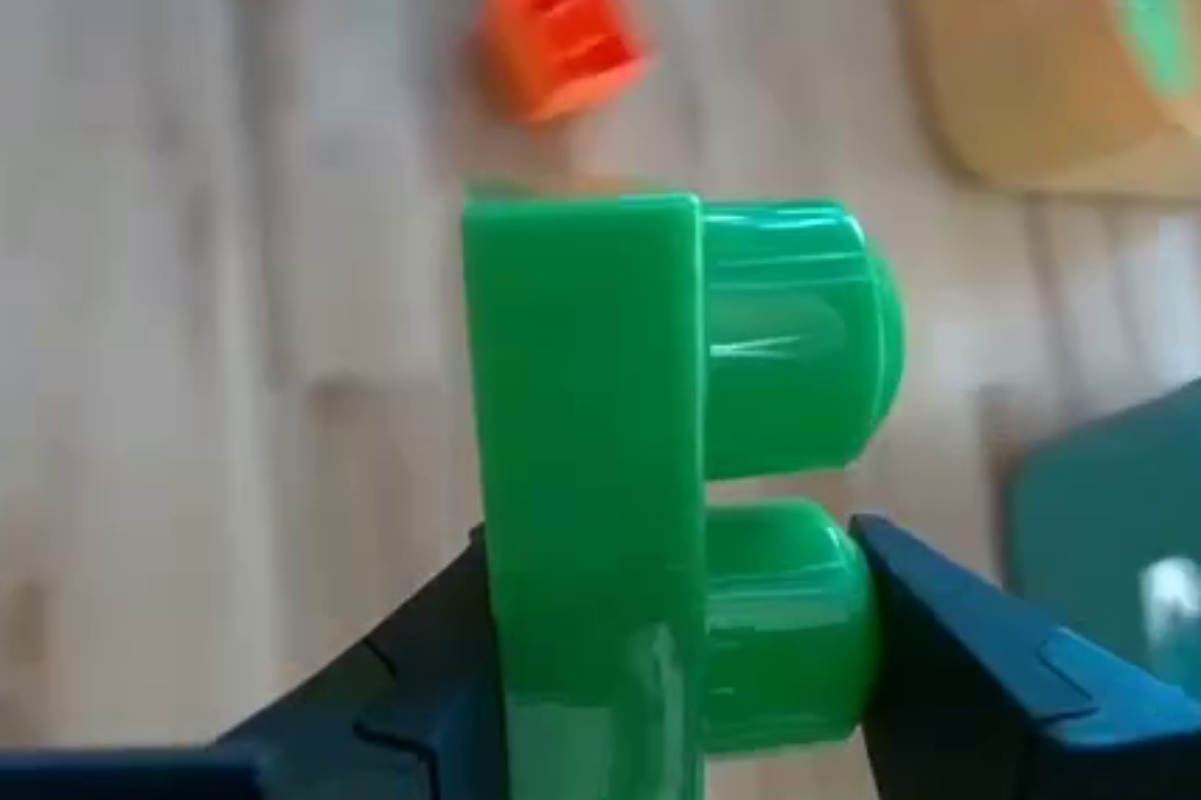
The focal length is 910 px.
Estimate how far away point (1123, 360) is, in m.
0.34
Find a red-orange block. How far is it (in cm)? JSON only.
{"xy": [565, 49], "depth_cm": 23.2}
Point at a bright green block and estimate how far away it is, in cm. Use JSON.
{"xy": [683, 321], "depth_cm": 7.3}
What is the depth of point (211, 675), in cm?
19.2
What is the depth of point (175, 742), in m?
0.19
